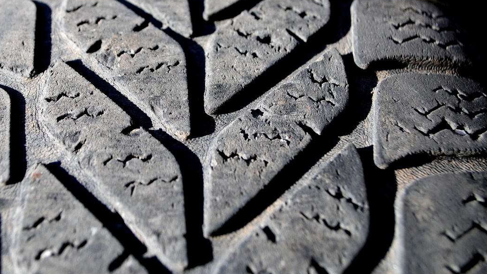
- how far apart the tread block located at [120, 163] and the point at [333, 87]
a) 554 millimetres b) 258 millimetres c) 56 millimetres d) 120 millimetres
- c)
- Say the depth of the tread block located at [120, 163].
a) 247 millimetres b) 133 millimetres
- b)
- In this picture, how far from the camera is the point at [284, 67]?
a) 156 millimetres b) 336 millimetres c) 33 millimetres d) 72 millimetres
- a)
